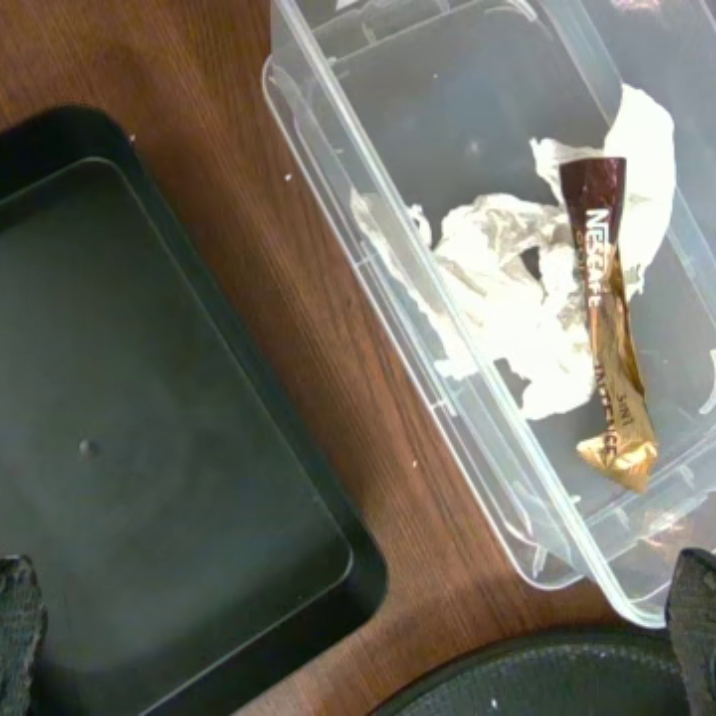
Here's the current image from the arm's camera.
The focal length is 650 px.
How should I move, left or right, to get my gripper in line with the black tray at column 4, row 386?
Pretty sure it's left.
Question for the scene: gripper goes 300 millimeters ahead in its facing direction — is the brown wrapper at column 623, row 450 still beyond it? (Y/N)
N
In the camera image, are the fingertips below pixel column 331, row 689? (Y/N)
N.
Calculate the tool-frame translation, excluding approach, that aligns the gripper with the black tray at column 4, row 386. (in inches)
It's 6.8 inches left and 3.0 inches down in the gripper's frame.
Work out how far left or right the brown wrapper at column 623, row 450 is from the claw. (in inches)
Estimate: 5.4 inches right.
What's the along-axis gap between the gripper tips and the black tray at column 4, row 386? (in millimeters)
201 millimeters forward.
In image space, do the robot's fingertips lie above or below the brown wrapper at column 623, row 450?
In the picture, the robot's fingertips are below the brown wrapper at column 623, row 450.
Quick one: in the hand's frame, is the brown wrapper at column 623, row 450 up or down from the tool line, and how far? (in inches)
It's 4.7 inches down in the gripper's frame.
